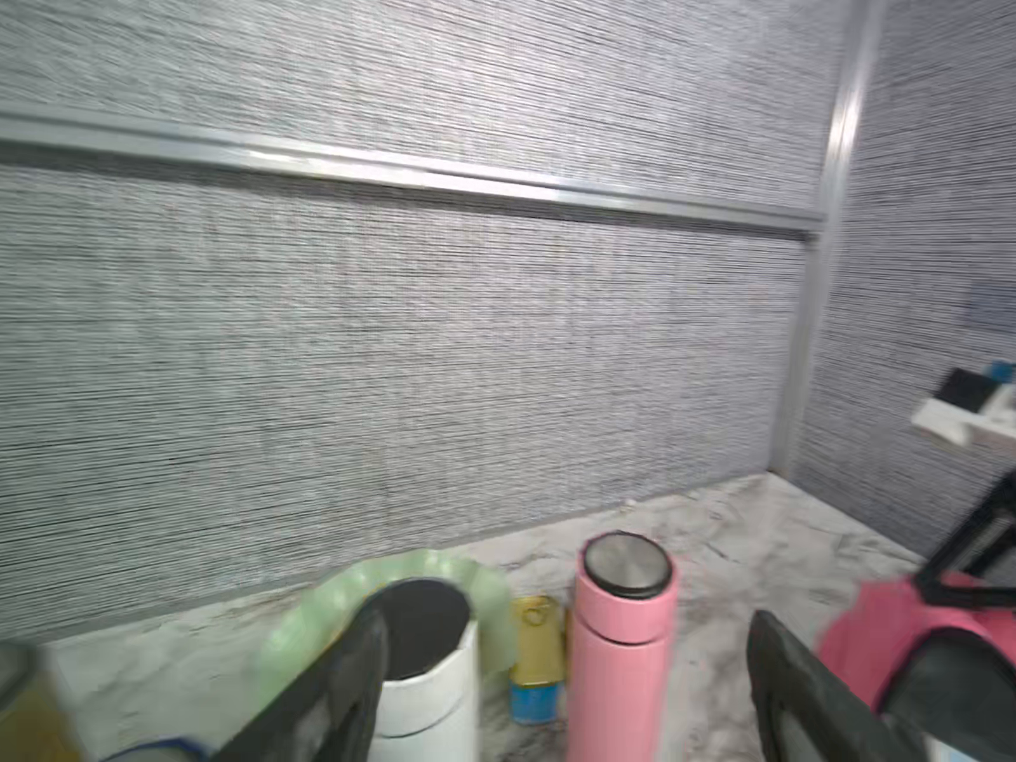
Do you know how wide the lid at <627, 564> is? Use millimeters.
52 mm.
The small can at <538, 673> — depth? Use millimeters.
381 mm.
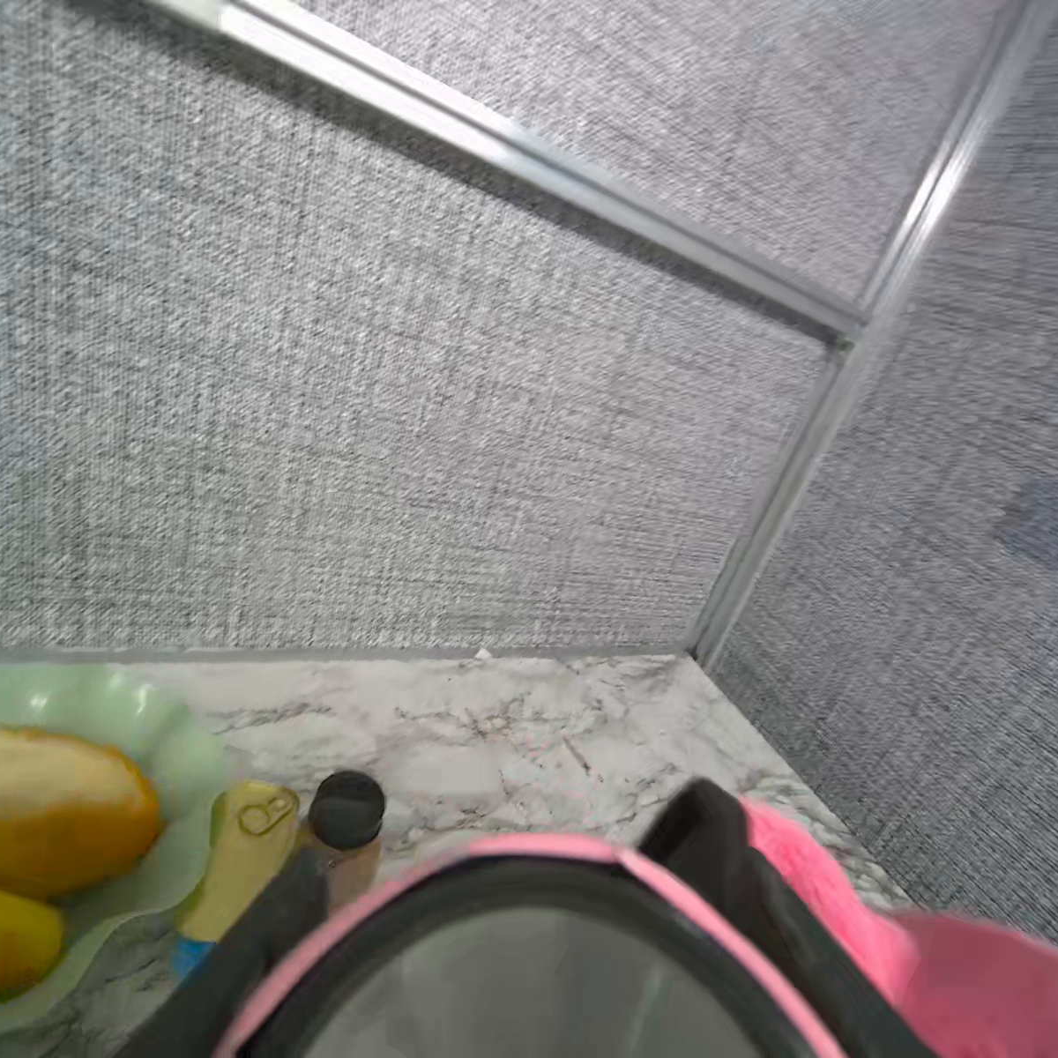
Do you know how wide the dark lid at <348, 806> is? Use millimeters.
41 mm.
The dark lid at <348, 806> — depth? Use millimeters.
344 mm.
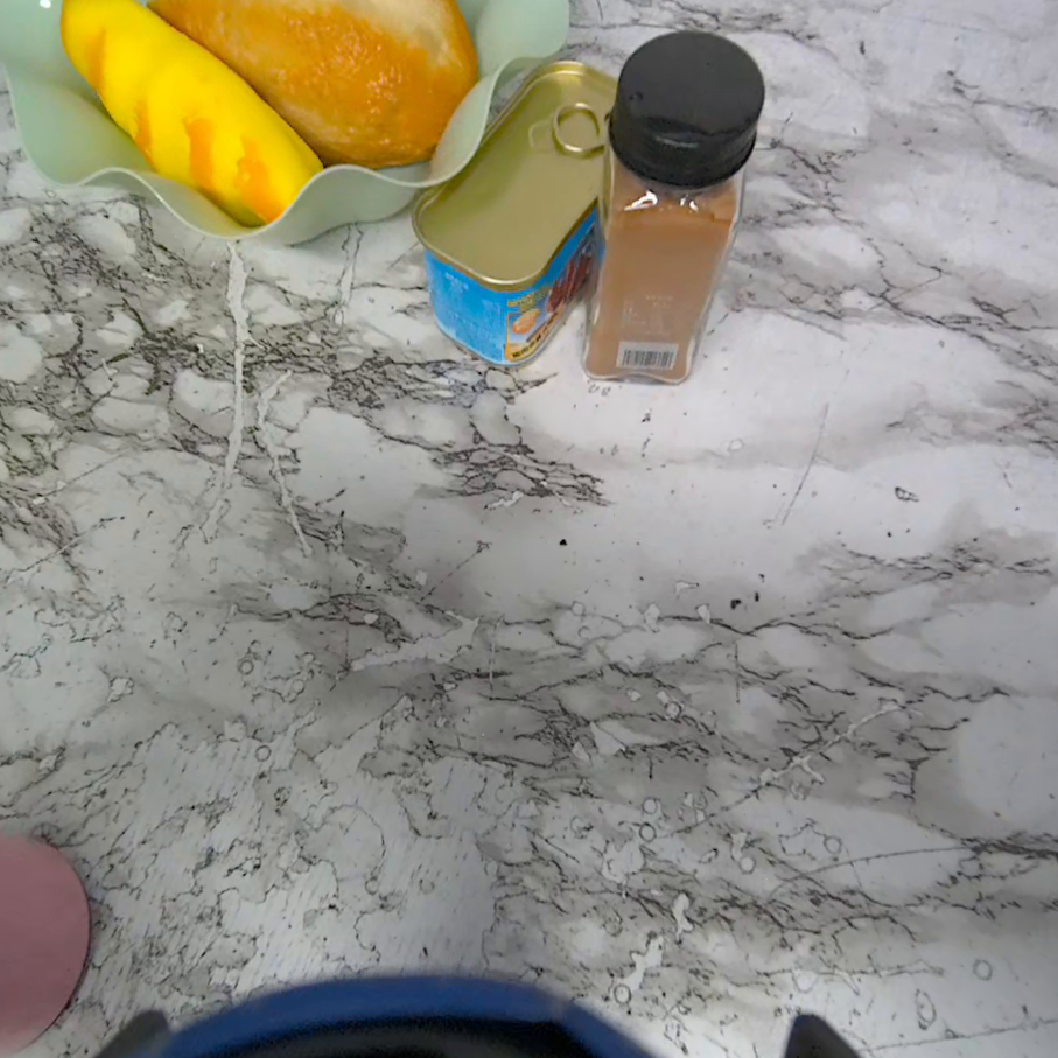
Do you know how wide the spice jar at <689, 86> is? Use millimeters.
39 mm.
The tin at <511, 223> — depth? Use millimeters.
275 mm.
